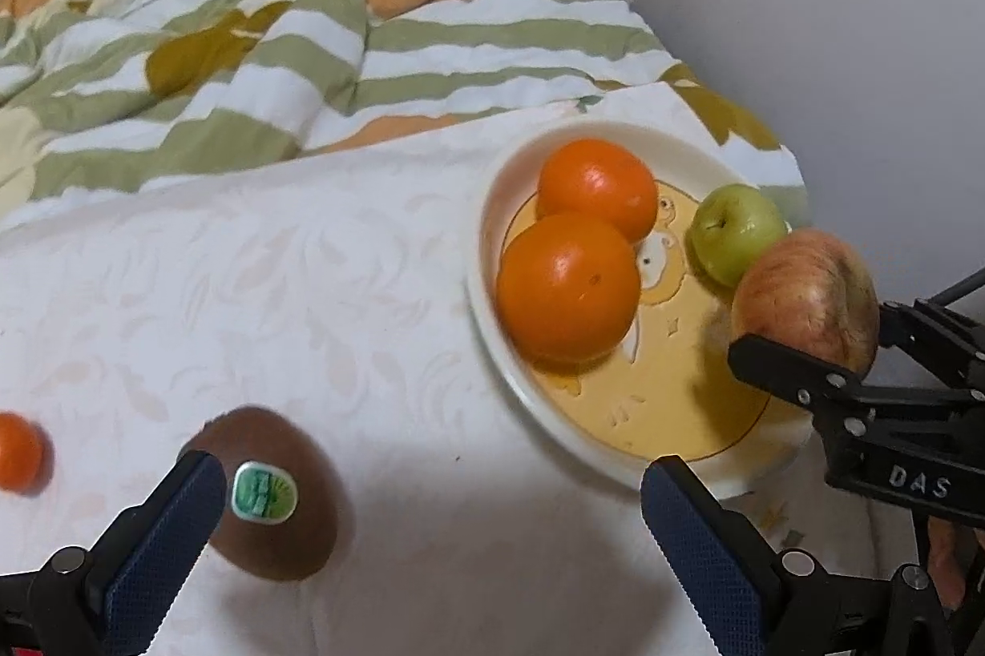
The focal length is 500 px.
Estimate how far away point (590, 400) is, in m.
0.20
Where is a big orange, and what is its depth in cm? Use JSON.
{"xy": [570, 274], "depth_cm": 17.1}
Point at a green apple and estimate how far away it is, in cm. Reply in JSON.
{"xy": [735, 223], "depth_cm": 20.6}
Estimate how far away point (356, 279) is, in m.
0.22
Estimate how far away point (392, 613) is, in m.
0.16
